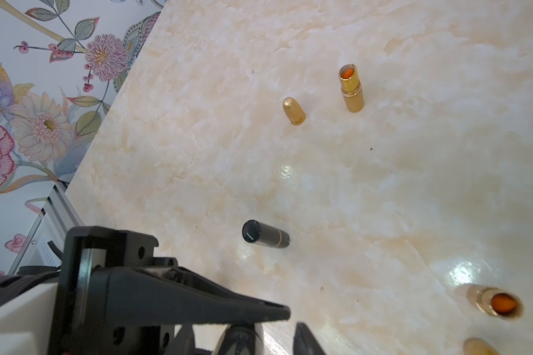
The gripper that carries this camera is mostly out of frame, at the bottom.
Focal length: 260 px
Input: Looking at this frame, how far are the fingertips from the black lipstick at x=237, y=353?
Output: 0.5 centimetres
